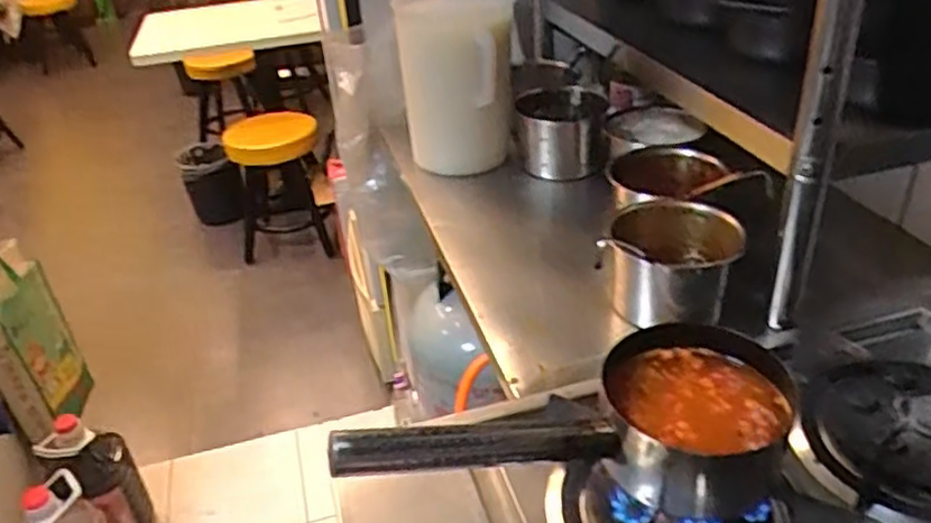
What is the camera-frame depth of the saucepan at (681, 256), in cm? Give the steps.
Opposite edges: (596, 244), (747, 244)
Actual size parallel to the image plane ≈ 17.8 cm
Size in the image = 747 − 596 = 151 px
Focal length ≈ 750 px
Distance = focal length × actual size ÷ size in the image = 750 × 17.8 ÷ 151 = 88.4 cm
